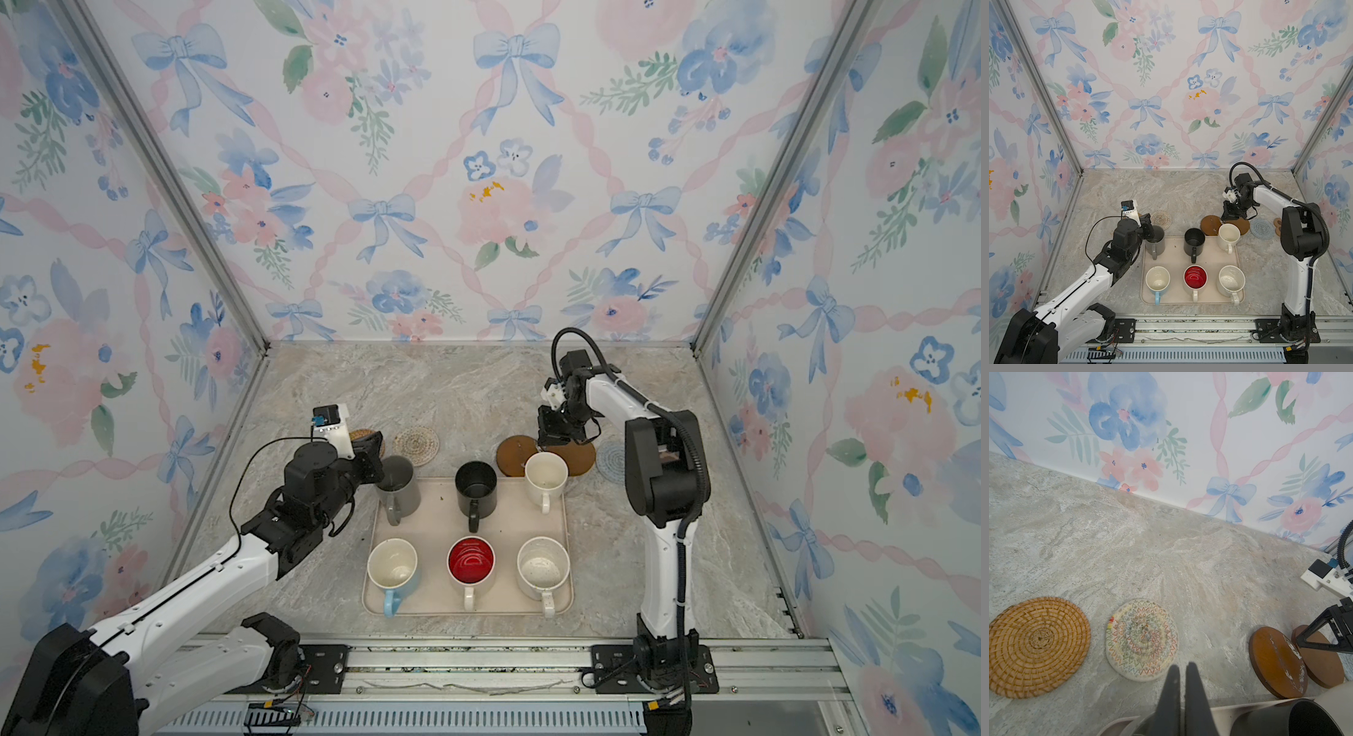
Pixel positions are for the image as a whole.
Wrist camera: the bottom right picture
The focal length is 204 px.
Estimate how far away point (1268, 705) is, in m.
0.292
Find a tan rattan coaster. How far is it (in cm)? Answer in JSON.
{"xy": [1033, 647], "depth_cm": 23.0}
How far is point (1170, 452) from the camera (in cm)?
46.6
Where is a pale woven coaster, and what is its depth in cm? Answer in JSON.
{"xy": [1141, 639], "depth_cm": 28.1}
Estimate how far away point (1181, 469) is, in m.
0.497
